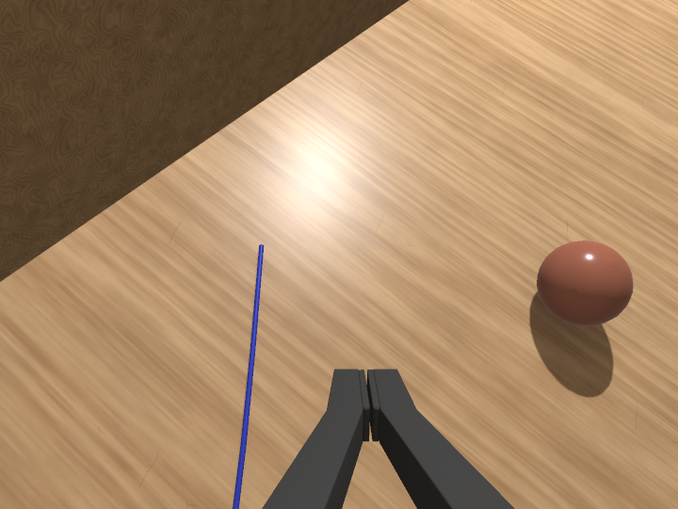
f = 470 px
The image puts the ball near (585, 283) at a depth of 34 centimetres.
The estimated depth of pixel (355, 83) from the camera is 48 centimetres.
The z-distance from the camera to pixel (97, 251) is 34 centimetres.
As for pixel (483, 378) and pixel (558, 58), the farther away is pixel (558, 58).
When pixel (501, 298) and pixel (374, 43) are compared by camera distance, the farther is pixel (374, 43).
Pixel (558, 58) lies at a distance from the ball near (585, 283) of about 36 centimetres.
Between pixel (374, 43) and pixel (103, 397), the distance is 44 centimetres.
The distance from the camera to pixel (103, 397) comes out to 30 centimetres.
